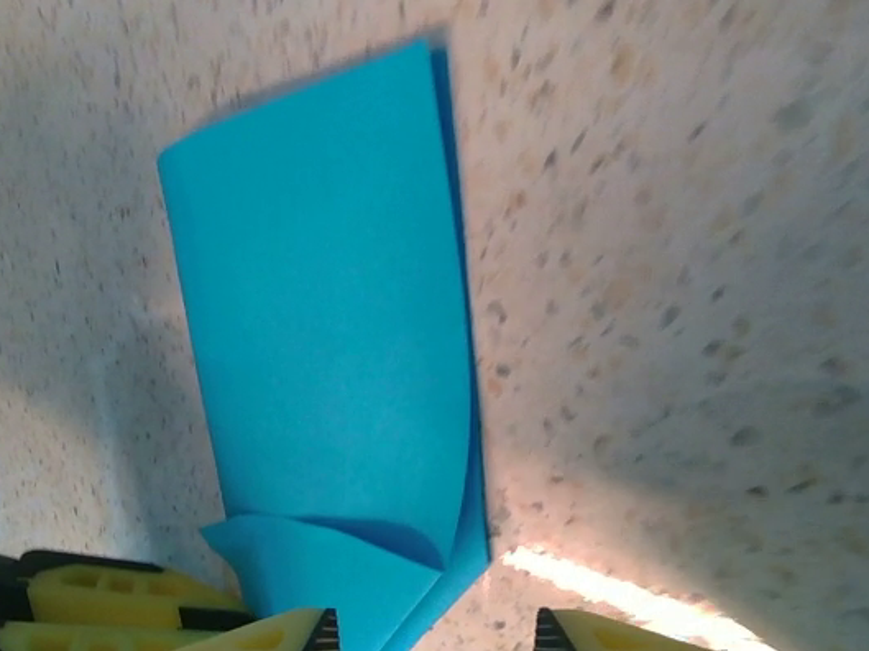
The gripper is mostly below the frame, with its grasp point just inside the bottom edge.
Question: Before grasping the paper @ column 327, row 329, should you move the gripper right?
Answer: nope

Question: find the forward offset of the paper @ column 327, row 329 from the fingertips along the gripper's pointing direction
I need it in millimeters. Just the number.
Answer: 70

